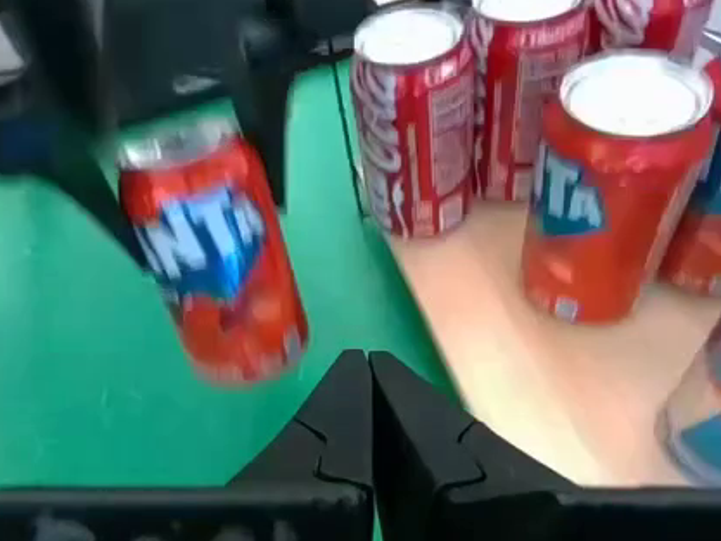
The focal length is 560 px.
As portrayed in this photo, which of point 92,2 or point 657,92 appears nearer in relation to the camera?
point 92,2

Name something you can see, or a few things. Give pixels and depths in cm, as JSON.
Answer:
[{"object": "orange Fanta can", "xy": [211, 251], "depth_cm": 22.9}]

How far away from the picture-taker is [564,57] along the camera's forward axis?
0.294 meters

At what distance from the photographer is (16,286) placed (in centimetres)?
44.6

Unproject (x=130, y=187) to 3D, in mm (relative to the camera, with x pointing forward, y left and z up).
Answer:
(218, 92, 33)

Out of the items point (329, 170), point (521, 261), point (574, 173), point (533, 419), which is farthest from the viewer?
point (329, 170)

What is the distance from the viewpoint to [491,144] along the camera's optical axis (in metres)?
0.334

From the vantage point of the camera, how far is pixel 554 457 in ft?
0.879

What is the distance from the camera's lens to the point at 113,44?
18.3 centimetres

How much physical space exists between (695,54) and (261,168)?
0.249m

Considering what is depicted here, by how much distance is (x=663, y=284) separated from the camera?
0.319 m

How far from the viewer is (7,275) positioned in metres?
0.455

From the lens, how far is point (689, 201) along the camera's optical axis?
0.891ft

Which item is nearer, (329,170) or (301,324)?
(301,324)

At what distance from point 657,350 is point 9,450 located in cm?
39.3

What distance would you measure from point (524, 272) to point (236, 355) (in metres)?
0.162

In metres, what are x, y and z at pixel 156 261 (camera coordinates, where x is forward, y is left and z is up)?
(0.233, 0.087, 0.004)

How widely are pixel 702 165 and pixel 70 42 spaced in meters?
0.261
